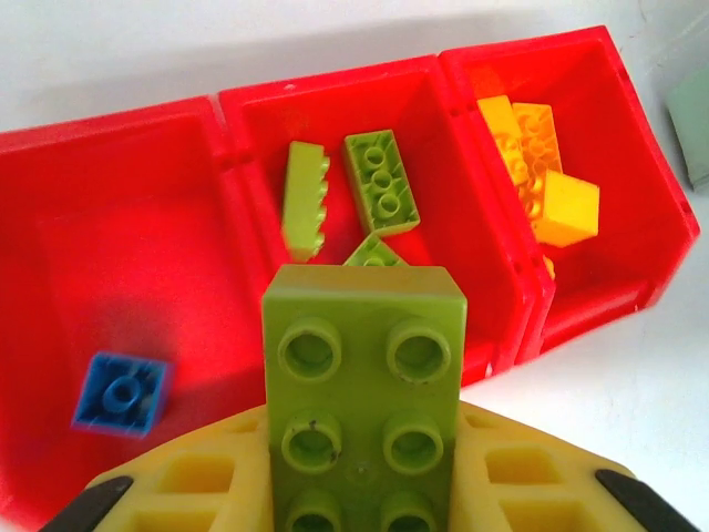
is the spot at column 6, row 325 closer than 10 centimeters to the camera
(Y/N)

N

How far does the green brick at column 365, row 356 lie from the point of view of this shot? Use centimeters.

6.9 centimeters

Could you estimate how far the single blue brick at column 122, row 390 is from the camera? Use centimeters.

20.2 centimeters

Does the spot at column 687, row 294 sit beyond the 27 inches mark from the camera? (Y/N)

N

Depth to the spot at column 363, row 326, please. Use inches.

2.7 inches

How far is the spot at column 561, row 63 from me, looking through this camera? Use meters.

0.273 meters

